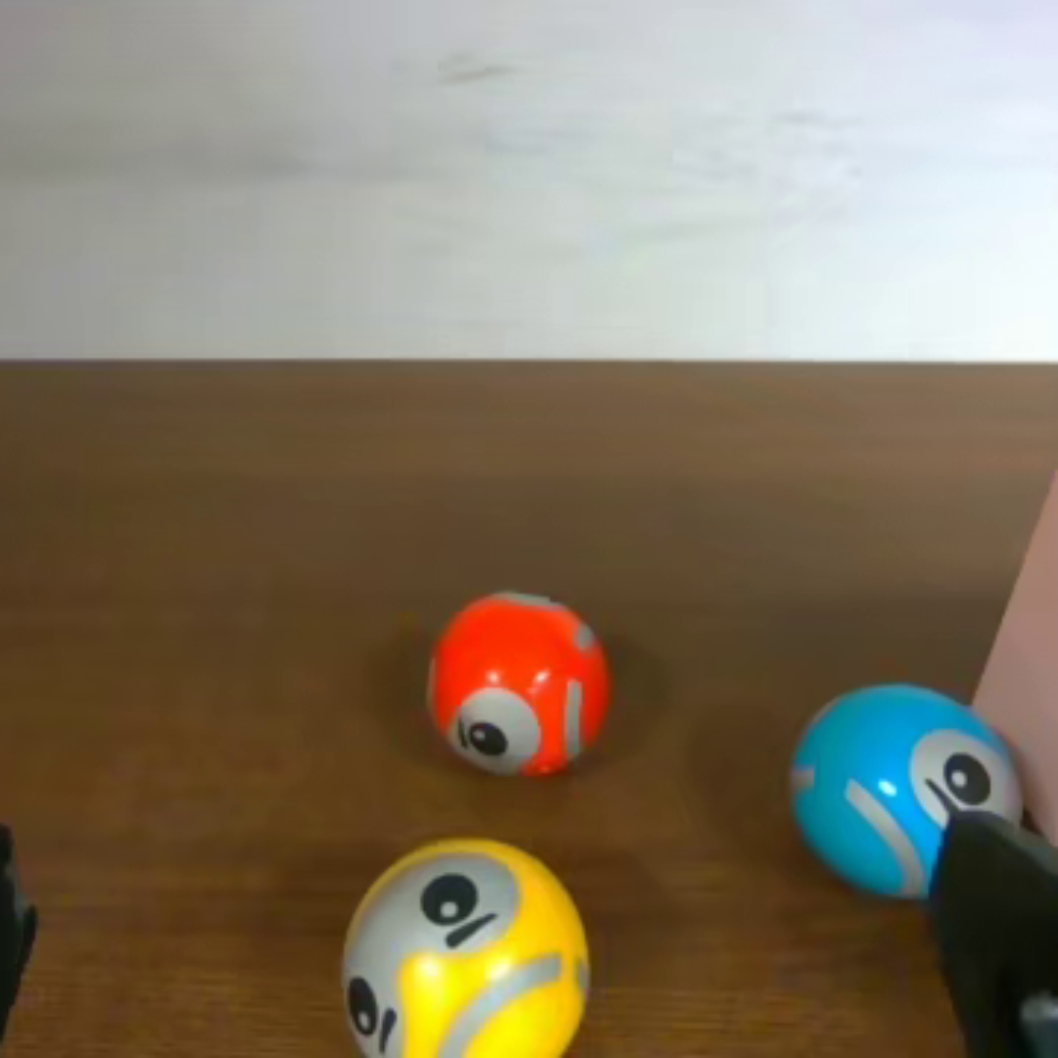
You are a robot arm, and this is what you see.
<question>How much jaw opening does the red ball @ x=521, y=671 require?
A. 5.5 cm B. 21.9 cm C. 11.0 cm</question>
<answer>A</answer>
